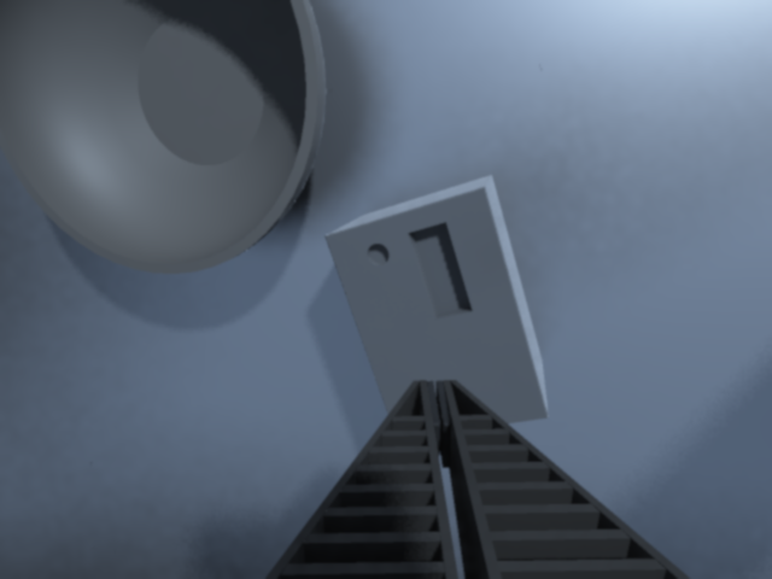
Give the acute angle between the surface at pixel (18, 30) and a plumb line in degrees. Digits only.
24
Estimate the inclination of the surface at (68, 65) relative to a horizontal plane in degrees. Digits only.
41
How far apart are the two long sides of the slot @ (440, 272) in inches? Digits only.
0.6
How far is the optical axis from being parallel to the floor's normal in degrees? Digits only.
22
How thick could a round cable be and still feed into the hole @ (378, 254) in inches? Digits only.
0.3
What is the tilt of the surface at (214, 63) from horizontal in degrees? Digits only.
0
